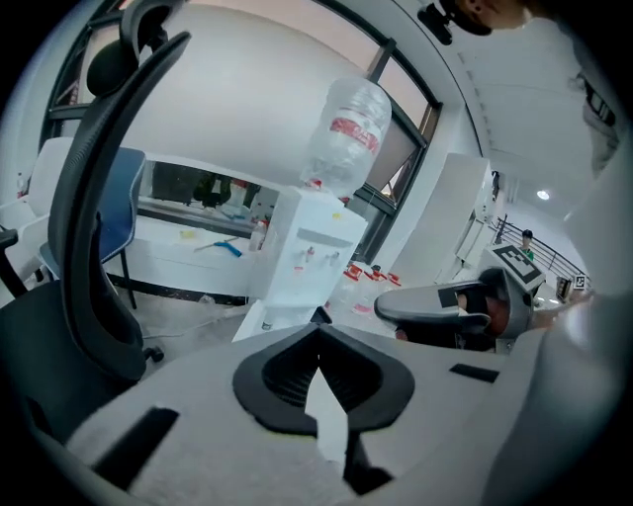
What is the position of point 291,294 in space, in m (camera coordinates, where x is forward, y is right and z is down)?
(0.622, -0.106, 0.185)

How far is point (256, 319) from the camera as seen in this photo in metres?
0.49

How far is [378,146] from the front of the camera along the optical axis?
18.69 inches

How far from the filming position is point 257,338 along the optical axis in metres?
0.08

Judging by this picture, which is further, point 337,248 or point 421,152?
point 421,152

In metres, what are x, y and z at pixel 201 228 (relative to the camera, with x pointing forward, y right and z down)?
(0.859, -0.773, -0.151)

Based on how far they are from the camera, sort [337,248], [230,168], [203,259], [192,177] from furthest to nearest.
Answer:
[192,177] → [230,168] → [203,259] → [337,248]

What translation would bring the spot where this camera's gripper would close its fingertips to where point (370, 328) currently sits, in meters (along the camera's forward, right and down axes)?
(1.165, 0.507, 0.683)

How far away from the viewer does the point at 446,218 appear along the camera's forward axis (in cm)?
105.5

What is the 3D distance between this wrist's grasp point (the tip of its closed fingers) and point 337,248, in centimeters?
50.0

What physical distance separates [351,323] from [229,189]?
5.238ft

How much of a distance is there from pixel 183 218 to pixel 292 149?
0.90m

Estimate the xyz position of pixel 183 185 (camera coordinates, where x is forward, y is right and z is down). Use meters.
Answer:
(0.988, -1.157, -0.577)

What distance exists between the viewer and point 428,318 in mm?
108

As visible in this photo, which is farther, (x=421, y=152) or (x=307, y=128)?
(x=421, y=152)

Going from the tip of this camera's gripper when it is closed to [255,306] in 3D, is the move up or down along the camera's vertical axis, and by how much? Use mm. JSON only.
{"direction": "down", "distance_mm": 164}

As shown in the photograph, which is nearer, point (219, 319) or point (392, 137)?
point (219, 319)

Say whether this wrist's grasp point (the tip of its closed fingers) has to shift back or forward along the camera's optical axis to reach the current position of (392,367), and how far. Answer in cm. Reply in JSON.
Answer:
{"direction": "back", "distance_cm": 5.7}

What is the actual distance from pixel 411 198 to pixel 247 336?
1779mm

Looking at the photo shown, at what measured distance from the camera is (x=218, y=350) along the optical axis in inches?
2.53

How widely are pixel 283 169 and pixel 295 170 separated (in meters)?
0.09

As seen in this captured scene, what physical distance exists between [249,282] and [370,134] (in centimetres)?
97.1

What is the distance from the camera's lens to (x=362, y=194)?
125.4 cm

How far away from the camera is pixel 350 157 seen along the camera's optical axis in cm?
44.6

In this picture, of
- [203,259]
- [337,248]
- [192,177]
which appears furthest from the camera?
[192,177]

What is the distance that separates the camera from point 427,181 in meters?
1.23
